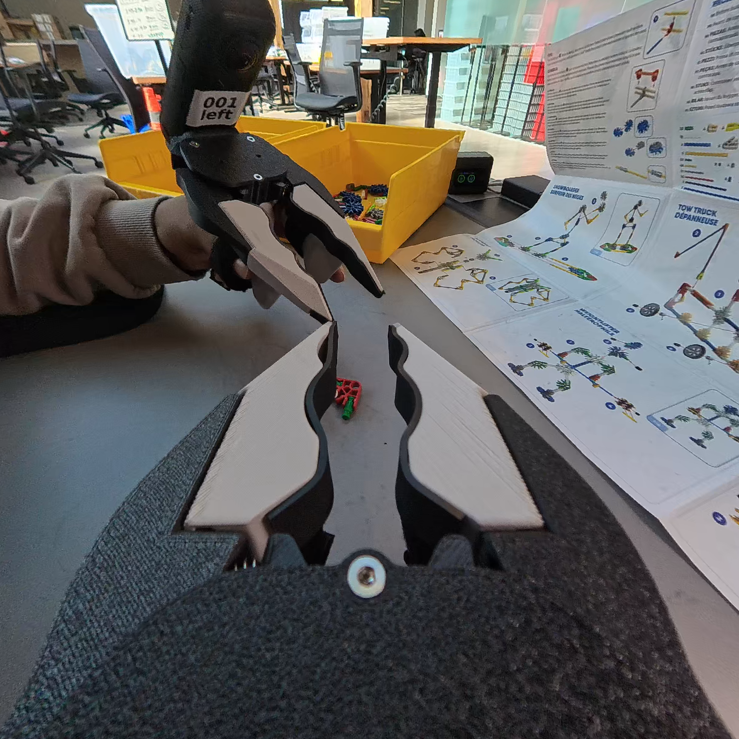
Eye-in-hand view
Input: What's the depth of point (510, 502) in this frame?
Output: About 6.8 centimeters.
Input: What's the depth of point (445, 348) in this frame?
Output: About 30.0 centimeters.
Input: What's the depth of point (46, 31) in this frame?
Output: About 422.2 centimeters.
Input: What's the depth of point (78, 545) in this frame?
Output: About 18.3 centimeters.
